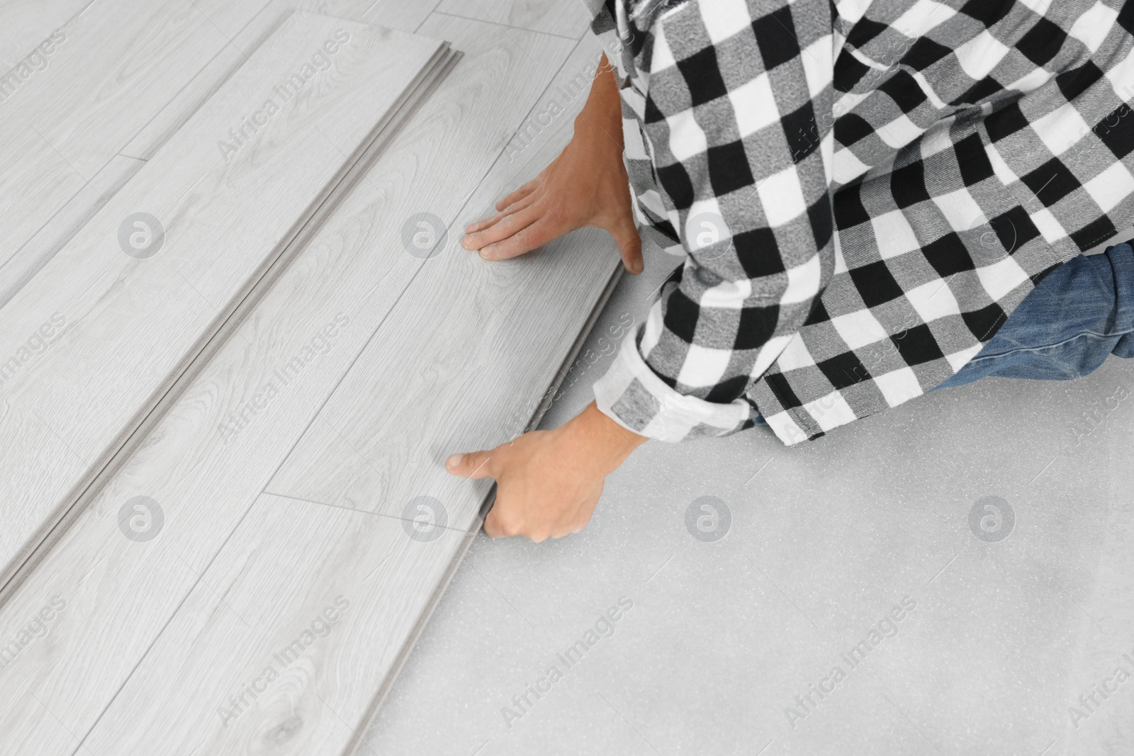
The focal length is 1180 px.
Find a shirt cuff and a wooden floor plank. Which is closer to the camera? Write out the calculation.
Shirt cuff: pixel (660, 402), depth ≈ 92.2 cm
Wooden floor plank: pixel (458, 358), depth ≈ 115.6 cm
Compare the depths: 92.2 < 115.6
Closer to the camera: shirt cuff
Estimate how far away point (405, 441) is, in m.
1.10
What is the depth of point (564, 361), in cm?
118.3
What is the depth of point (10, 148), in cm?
132.0
